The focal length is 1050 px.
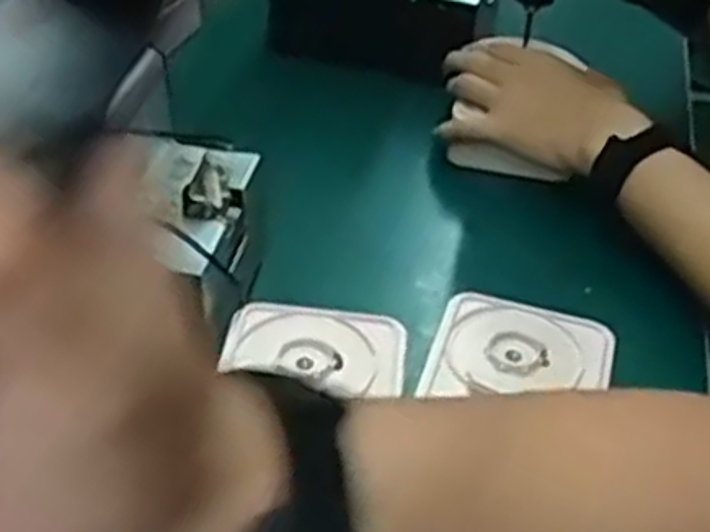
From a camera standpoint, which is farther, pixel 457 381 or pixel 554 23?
pixel 554 23

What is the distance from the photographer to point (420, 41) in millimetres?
872

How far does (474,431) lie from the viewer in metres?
0.292

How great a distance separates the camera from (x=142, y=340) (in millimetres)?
180

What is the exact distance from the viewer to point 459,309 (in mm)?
606

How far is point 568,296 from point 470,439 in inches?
16.48

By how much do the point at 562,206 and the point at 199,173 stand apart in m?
0.263

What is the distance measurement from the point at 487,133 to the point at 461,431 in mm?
476

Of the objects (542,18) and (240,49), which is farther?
(240,49)

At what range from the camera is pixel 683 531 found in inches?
11.45

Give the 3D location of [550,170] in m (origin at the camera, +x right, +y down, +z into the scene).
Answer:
(0.141, -0.069, 0.745)

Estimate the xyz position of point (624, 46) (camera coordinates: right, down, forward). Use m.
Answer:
(0.219, -0.179, 0.834)

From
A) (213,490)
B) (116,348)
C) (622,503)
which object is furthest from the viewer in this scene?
(622,503)

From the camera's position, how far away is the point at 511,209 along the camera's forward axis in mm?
757

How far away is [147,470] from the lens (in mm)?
187

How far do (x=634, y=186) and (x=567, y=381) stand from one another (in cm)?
16.3

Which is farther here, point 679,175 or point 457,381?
point 679,175

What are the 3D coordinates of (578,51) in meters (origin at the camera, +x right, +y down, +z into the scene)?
(0.185, -0.177, 0.848)

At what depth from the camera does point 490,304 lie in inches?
23.61

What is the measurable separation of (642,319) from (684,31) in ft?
0.887

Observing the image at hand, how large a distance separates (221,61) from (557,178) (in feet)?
1.324

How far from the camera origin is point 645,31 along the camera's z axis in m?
0.821

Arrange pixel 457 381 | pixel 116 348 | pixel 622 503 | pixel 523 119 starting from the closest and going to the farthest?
pixel 116 348 < pixel 622 503 < pixel 457 381 < pixel 523 119
